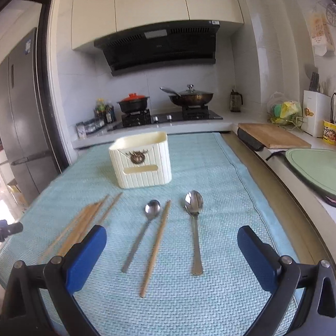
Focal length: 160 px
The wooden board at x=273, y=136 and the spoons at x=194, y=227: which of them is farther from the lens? wooden board
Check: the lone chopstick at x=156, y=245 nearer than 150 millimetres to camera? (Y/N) N
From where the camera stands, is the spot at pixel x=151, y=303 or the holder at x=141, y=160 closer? spot at pixel x=151, y=303
